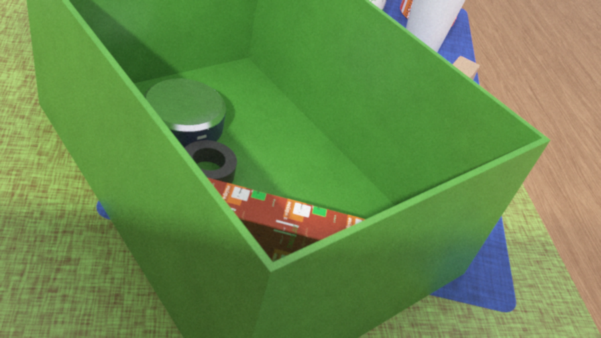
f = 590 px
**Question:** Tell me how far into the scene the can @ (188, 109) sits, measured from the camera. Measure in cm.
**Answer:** 59.5 cm

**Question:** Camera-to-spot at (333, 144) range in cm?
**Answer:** 65.7 cm

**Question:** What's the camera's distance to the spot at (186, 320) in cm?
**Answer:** 43.8 cm

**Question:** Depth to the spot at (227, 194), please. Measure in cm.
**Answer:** 50.5 cm

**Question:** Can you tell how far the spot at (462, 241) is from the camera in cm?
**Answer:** 48.6 cm

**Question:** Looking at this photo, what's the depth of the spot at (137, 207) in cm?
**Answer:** 45.3 cm

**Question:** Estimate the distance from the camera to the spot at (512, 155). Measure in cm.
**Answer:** 42.4 cm

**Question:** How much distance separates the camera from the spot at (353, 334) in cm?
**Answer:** 47.4 cm

